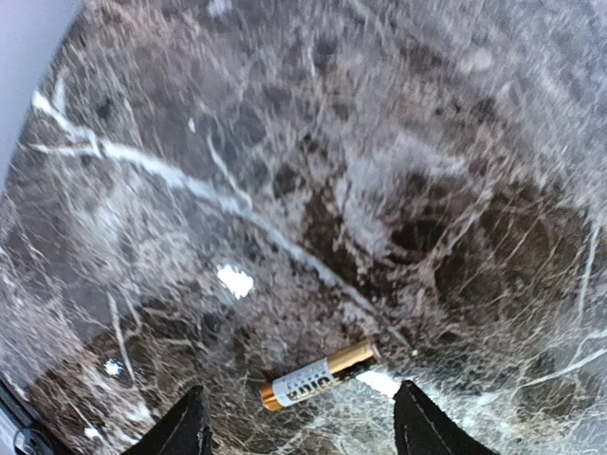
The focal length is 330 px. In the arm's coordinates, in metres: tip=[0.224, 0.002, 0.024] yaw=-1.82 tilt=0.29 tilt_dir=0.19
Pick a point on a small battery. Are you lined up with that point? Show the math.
Small battery: at (313, 379)
Going straight down, the gripper lands at: (305, 392)
Offset right in the image ≈ 0.004 m
Offset up in the image ≈ 0.006 m
Image right, in the arm's axes = (cos(yaw), sin(yaw)) = (cos(-1.82), sin(-1.82)) = (-0.247, -0.969)
Image up, in the arm's axes = (-sin(yaw), cos(yaw)) = (0.969, -0.247)
Move = offset right × image right + offset up × image up = 0.004 × (-0.247, -0.969) + 0.006 × (0.969, -0.247) = (0.005, -0.005) m
Target = tip + move = (0.224, 0.002) + (0.005, -0.005) = (0.229, -0.003) m
Length of the move = √(0.005² + (-0.005)²) = 0.007 m
Lined up (within 0.02 m)? 0.007 < 0.02, so yes
